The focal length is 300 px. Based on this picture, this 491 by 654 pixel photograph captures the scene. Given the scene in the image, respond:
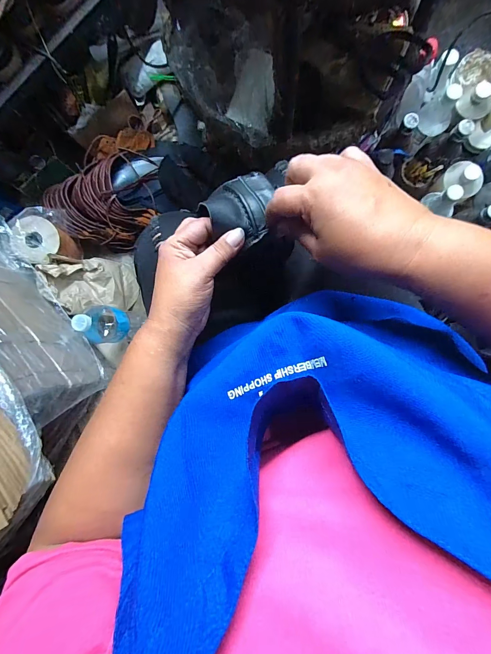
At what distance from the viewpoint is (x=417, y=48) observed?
44.8 cm

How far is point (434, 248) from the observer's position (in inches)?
7.70

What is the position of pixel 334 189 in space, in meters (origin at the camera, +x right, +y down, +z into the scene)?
(0.062, -0.096, 0.211)

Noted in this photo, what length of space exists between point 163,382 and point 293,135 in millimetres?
432

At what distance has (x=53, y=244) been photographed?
0.681 metres

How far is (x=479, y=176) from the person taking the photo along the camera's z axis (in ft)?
1.903

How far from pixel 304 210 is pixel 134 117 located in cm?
77.3

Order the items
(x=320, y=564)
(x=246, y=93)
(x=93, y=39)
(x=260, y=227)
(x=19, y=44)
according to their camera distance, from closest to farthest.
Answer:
(x=320, y=564) < (x=260, y=227) < (x=246, y=93) < (x=19, y=44) < (x=93, y=39)

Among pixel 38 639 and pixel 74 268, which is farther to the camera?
pixel 74 268

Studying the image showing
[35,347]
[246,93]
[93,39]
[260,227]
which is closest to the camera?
[260,227]

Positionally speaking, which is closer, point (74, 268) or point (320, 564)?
point (320, 564)

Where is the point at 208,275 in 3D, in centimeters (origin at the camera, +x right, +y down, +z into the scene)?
(-3.3, -4.5, 26.7)

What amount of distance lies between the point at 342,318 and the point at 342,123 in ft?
1.188

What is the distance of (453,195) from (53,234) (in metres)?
0.827

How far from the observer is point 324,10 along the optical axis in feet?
1.381

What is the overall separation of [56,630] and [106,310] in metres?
0.517

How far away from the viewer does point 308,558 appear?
0.462 feet

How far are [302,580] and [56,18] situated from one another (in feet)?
2.775

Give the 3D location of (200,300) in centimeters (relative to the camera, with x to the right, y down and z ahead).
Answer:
(-4.0, -2.3, 26.8)

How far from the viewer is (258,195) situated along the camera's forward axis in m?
0.295

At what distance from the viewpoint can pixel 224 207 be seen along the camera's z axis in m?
0.280

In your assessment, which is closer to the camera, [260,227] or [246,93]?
[260,227]

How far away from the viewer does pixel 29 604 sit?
0.190 m
